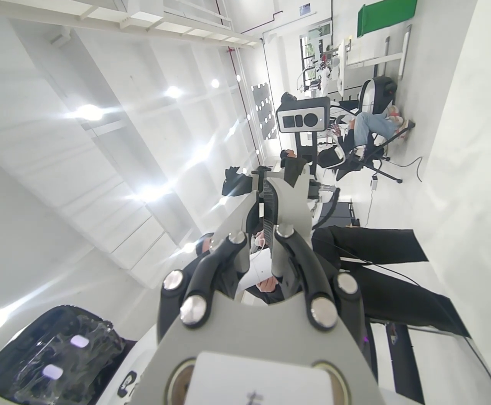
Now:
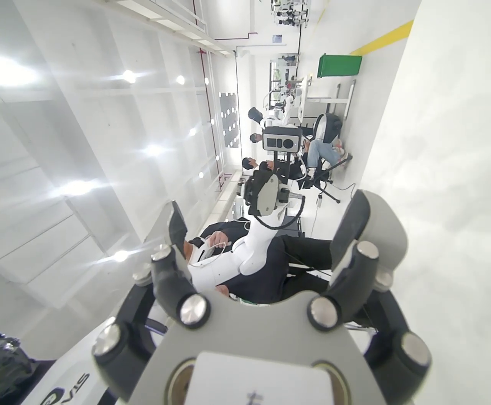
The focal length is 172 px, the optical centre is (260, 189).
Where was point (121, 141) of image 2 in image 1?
[176, 151]
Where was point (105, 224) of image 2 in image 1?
[174, 222]
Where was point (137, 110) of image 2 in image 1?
[184, 121]
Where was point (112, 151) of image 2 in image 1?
[170, 160]
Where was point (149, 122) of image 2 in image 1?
[194, 129]
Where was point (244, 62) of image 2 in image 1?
[272, 47]
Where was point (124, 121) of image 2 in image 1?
[175, 133]
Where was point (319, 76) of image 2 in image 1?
[359, 34]
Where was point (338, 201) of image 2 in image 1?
[399, 181]
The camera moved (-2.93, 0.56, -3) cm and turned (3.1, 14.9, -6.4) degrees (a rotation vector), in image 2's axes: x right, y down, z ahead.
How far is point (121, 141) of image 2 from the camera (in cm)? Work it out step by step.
Match in image 1: (176, 151)
Lens distortion: small
Without the rotation = (176, 151) rotated by (-3.1, -14.9, 6.4) degrees = (118, 141)
Shift in x = 118 − 121 = -3 px, too small to triangulate
Depth by eye ≈ 290.0 cm
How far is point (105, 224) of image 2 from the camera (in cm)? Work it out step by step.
Match in image 1: (174, 222)
Lens distortion: small
Without the rotation = (174, 222) rotated by (-3.1, -14.9, 6.4) degrees = (102, 225)
Shift in x = 102 − 105 = -3 px, too small to triangulate
Depth by eye ≈ 286.0 cm
